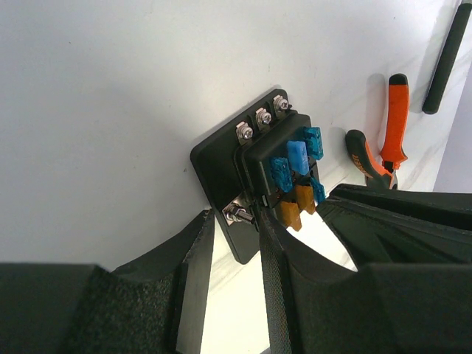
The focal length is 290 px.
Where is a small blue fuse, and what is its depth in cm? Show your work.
Position in the image: (312, 134)
Opposite edges: (311, 127), (315, 159)
Size in the image = √((315 - 311)² + (159 - 127)²) = 32 px
Real size ≈ 1.8 cm
Depth = focal length × real size / size in the image = 290 × 1.8 / 32 = 16.3 cm
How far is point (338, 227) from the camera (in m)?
0.159
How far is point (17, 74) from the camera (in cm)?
8.4
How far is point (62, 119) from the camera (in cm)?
9.4
